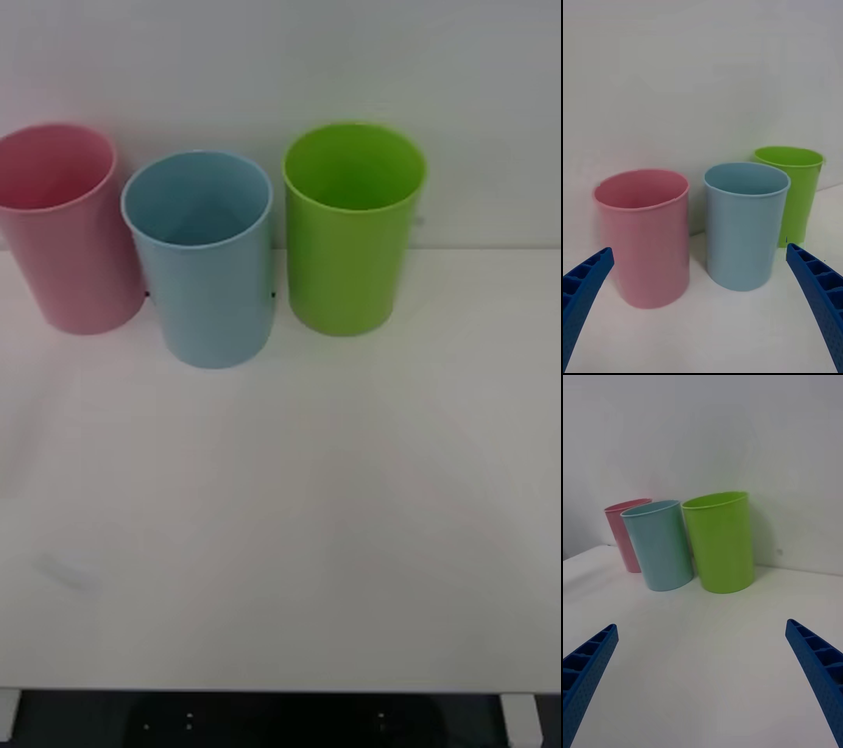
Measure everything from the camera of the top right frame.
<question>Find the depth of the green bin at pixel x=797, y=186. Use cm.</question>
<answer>50.6 cm</answer>
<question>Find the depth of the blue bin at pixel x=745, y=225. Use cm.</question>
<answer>39.1 cm</answer>
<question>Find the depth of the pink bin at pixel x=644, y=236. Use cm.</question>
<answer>35.3 cm</answer>
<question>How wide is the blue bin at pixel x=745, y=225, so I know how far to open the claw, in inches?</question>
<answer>5.6 in</answer>
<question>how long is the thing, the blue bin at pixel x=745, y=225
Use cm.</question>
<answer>26.9 cm</answer>
